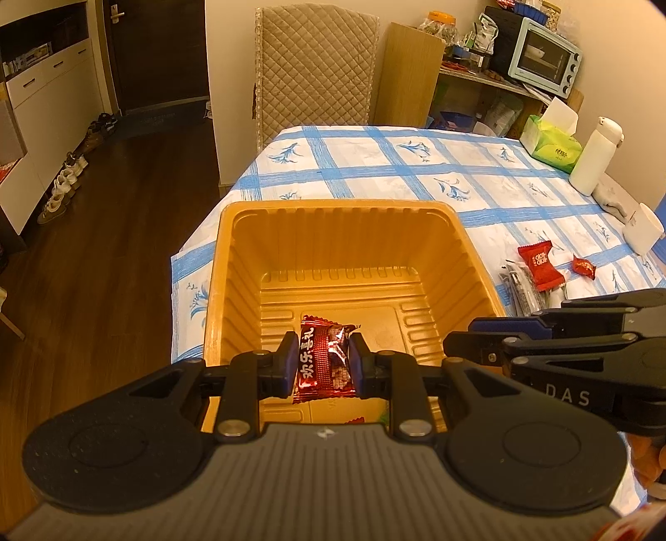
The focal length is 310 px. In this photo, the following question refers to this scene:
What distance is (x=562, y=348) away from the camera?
0.333 ft

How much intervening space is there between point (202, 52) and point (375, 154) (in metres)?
2.511

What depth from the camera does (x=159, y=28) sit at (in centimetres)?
177.3

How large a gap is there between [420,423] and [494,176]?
53.4 cm

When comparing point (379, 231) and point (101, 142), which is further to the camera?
point (101, 142)

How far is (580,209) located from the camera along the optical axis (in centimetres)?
45.7

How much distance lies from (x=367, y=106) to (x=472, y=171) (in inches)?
29.42

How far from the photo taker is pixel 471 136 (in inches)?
22.66

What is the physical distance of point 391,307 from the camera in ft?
0.928

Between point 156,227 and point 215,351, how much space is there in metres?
1.416

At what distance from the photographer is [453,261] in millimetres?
261

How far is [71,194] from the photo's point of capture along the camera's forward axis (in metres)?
1.439

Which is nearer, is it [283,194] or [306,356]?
[306,356]

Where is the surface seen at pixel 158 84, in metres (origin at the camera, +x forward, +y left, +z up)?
(2.171, 1.509, 1.622)

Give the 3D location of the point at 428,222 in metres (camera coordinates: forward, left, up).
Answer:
(0.286, -0.099, 0.039)

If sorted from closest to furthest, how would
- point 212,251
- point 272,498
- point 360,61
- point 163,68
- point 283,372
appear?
1. point 272,498
2. point 283,372
3. point 212,251
4. point 360,61
5. point 163,68

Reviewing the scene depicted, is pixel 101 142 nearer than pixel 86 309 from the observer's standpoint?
No

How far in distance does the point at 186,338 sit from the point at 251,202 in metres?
0.134

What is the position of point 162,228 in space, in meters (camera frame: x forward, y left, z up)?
(1.346, 0.787, 0.167)

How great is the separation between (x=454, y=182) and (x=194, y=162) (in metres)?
1.693

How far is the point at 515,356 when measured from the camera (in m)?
0.124

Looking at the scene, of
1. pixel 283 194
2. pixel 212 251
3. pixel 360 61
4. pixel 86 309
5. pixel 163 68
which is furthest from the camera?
pixel 163 68

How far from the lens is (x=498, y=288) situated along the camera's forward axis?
30.8cm
